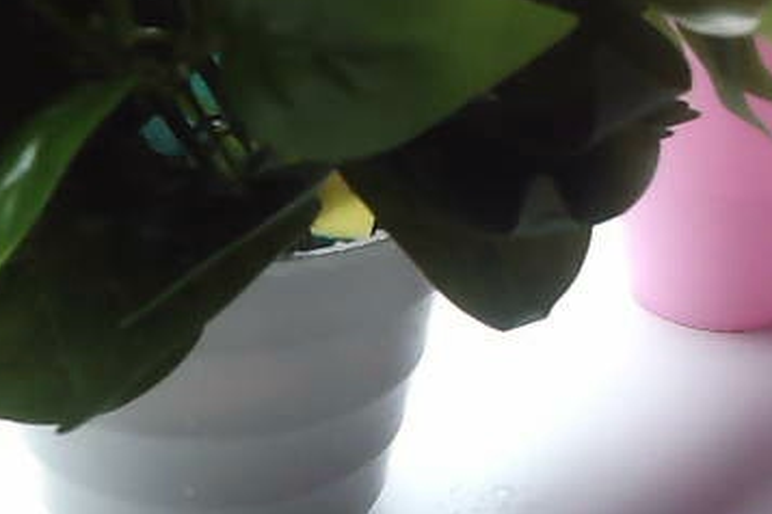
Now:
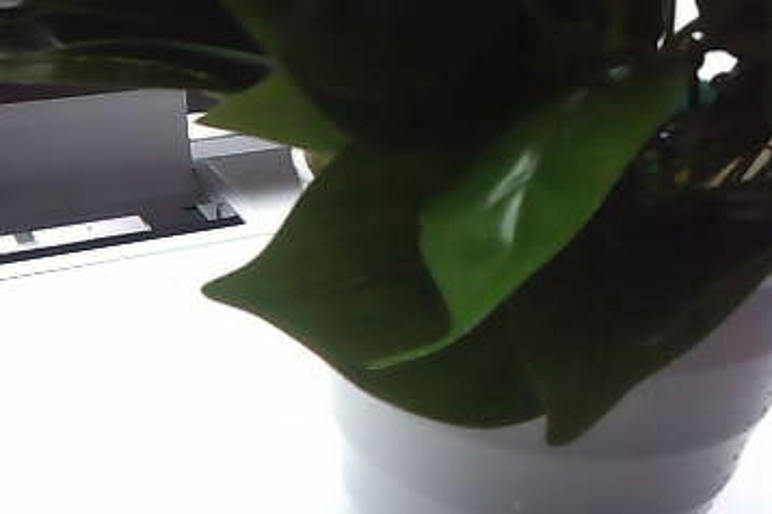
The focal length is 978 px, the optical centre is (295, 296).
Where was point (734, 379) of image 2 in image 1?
[361, 344]
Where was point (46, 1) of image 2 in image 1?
out of view
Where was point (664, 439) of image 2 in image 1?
[310, 408]
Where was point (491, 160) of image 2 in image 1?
[4, 158]
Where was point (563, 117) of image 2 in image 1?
[57, 111]
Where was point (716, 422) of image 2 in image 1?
[356, 386]
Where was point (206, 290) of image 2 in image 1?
out of view
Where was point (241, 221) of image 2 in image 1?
out of view
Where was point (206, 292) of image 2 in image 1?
out of view
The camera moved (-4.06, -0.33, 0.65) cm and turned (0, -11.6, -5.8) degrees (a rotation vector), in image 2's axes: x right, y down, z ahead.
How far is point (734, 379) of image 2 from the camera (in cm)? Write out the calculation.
In image 1: (361, 344)
Lens distortion: small
With the camera's turn undone = (361, 344) rotated by (0, 11.6, 5.8) degrees = (560, 363)
Disparity in x = 560 - 734 = -174 px
Pixels from centre = 560 - 295 = 265 px
Depth = (focal length × move right - pixels from centre × move ahead) / disparity = (978 × (-4.06) - 265 × 0.65) / (-174) = (-3970.68 - 172.25) / (-174) = -4142.93 / (-174) = 23.8 cm
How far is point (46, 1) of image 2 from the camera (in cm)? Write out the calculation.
In image 1: out of view, so can't triangulate
Depth ≈ 18.6 cm
